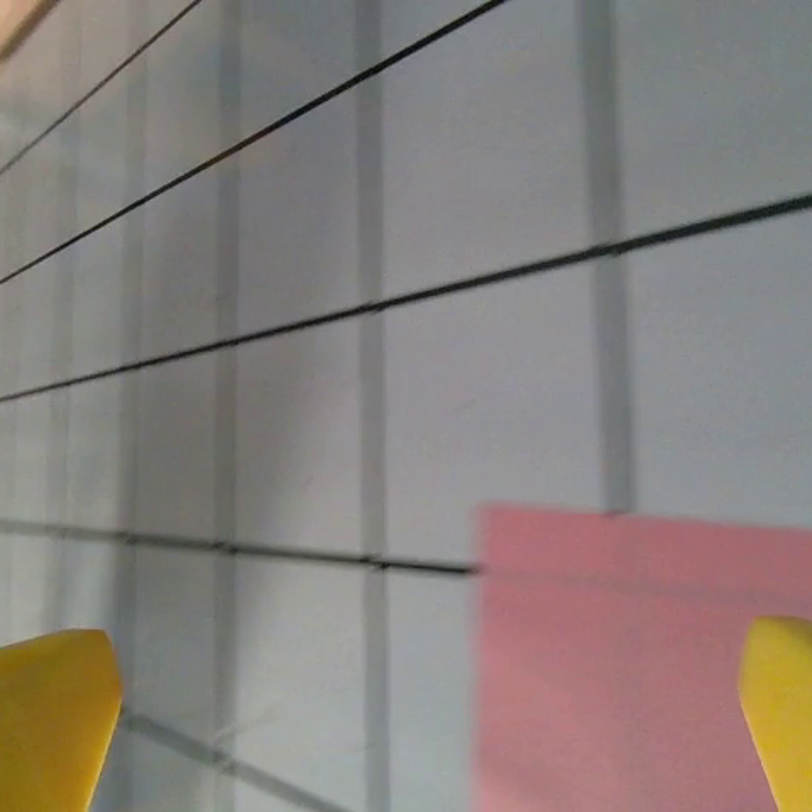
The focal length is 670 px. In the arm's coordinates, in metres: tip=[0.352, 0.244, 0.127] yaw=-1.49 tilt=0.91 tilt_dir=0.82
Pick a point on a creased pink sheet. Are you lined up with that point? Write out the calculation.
Creased pink sheet: at (614, 618)
Where the gripper would land if lowered vertically: (704, 586)
Offset right in the image ≈ -0.026 m
Offset up in the image ≈ -0.010 m
Image right, in the arm's axes = (cos(yaw), sin(yaw)) = (cos(-1.49), sin(-1.49)) = (0.081, -0.997)
Image up, in the arm's axes = (-sin(yaw), cos(yaw)) = (0.997, 0.081)
Move = offset right × image right + offset up × image up = -0.026 × (0.081, -0.997) + (-0.010) × (0.997, 0.081) = (-0.012, 0.025) m
Goal = tip + move = (0.352, 0.244) + (-0.012, 0.025) = (0.340, 0.269) m
Length of the move = √((-0.012)² + 0.025²) = 0.028 m
Lined up (within 0.02 m)? 0.028 ≥ 0.02, so no
